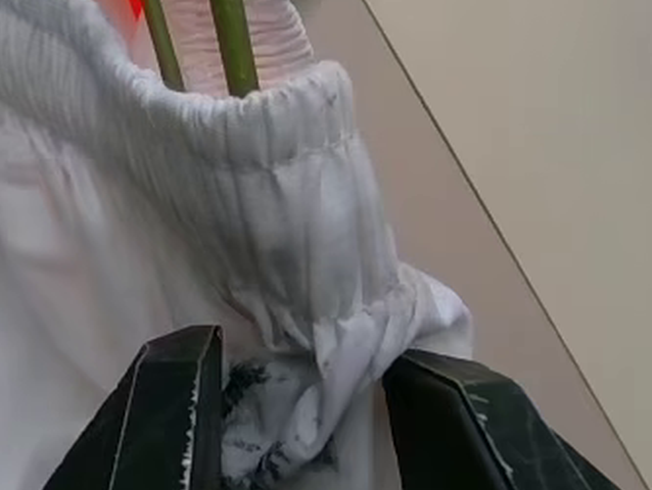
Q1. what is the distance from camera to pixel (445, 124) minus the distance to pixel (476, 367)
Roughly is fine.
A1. ~11 inches

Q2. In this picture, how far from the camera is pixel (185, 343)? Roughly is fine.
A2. ~3 inches

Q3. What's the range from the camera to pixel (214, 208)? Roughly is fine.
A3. ~3 inches

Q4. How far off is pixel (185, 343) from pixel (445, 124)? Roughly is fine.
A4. ~12 inches

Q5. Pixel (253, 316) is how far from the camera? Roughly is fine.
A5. ~4 inches

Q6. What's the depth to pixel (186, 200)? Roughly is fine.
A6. ~4 inches

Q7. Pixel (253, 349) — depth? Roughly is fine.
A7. ~4 inches

